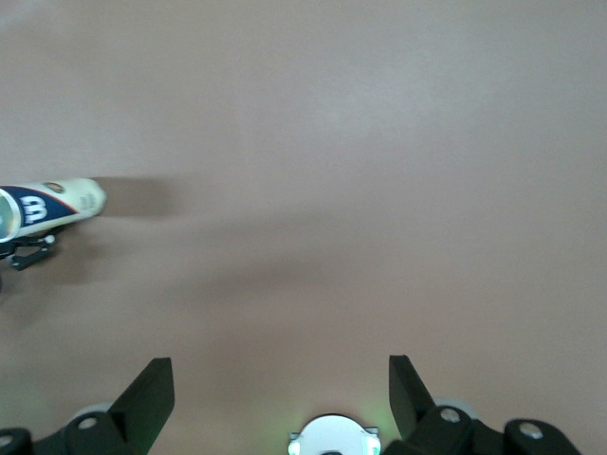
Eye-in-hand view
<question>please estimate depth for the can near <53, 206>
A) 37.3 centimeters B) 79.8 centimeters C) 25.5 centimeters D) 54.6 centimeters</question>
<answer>D</answer>
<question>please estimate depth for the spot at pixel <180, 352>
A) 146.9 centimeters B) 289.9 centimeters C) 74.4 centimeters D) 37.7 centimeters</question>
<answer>C</answer>
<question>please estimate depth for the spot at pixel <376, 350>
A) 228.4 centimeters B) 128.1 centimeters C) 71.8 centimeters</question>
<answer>C</answer>
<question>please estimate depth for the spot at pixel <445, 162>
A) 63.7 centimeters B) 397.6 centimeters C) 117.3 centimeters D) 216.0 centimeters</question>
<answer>A</answer>
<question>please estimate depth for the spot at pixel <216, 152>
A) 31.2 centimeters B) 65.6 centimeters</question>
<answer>B</answer>
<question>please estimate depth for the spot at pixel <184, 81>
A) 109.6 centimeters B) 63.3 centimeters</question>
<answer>B</answer>
